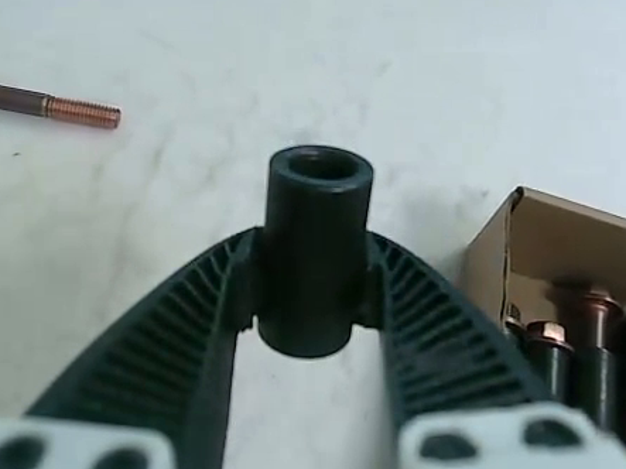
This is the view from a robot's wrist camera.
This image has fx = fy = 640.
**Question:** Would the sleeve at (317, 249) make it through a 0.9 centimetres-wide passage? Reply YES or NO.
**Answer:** NO

